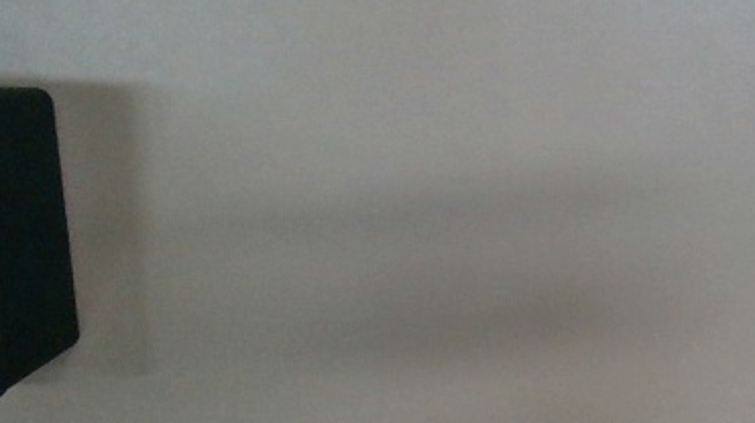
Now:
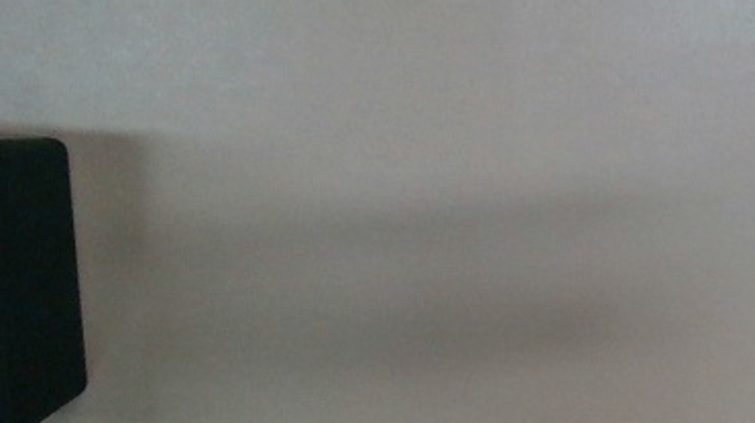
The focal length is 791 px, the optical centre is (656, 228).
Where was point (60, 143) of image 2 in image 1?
[45, 93]
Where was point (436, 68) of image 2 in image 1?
[425, 16]
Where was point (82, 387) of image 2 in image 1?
[75, 339]
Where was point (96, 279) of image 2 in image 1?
[86, 231]
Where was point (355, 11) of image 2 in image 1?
out of view
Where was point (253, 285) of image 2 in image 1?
[244, 237]
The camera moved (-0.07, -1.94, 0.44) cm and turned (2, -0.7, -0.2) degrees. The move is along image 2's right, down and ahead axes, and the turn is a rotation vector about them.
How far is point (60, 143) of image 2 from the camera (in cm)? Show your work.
In image 1: (45, 93)
Lens distortion: too large to triangulate
Depth by eye ≈ 63.5 cm
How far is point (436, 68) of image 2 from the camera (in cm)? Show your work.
In image 1: (425, 16)
Lens distortion: small
Corrected for the turn = (425, 16) rotated by (-2, 0.7, 0.2) degrees = (438, 45)
Parallax in y = 45 - 68 = -23 px
Pixels from centre = 45 - 228 = -183 px
Depth = (focal length × move down - pixels from centre × move ahead) / parallax = (791 × (-1.94) - (-183) × 0.44) / (-23) = (-1534.54 - (-80.52)) / (-23) = -1454.02 / (-23) = 63.2 cm
